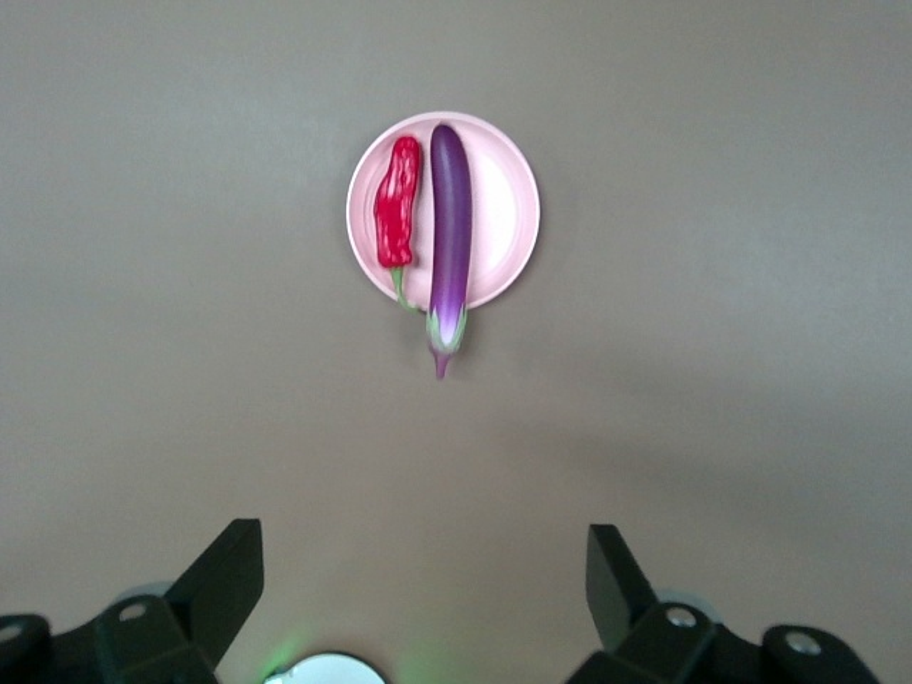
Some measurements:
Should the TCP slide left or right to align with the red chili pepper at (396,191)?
left
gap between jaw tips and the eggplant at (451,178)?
0.430 m
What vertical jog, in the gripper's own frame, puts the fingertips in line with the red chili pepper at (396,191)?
up by 0.184 m
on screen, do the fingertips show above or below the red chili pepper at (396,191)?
below
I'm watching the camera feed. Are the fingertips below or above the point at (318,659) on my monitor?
above
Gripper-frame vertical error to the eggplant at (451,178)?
up by 0.192 m
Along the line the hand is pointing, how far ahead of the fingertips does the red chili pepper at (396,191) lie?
0.404 m
